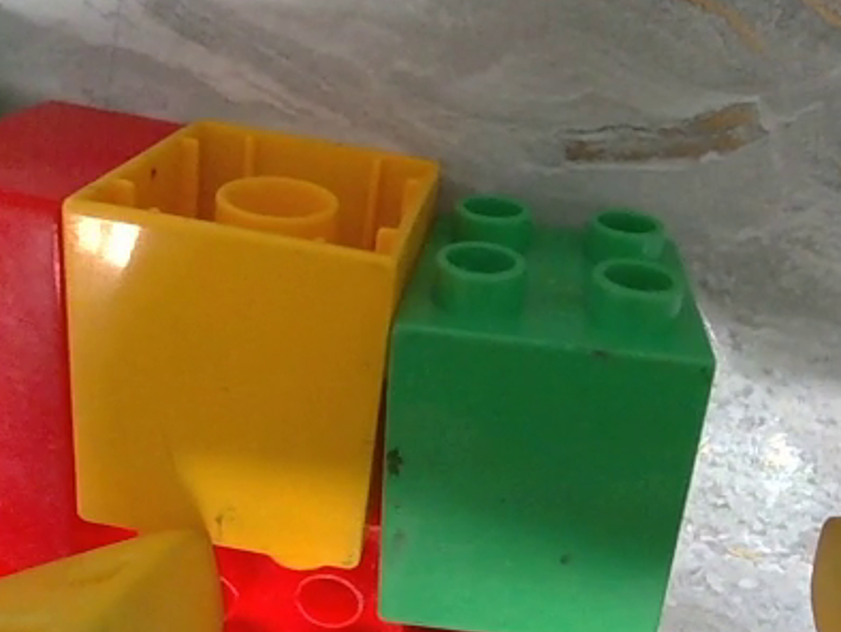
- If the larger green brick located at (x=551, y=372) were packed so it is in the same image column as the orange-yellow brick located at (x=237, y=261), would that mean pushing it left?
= yes
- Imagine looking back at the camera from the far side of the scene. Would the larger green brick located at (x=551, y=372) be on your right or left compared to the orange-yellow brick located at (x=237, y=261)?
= left
